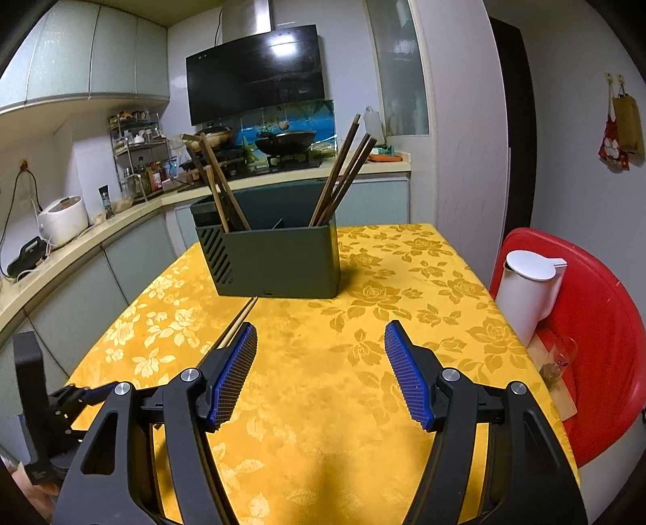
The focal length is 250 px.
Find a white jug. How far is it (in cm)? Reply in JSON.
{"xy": [532, 278], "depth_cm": 36.8}
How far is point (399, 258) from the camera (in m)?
0.45
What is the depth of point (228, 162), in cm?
114.2
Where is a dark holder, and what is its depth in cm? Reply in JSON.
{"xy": [283, 257], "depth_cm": 34.4}
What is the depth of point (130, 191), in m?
1.11
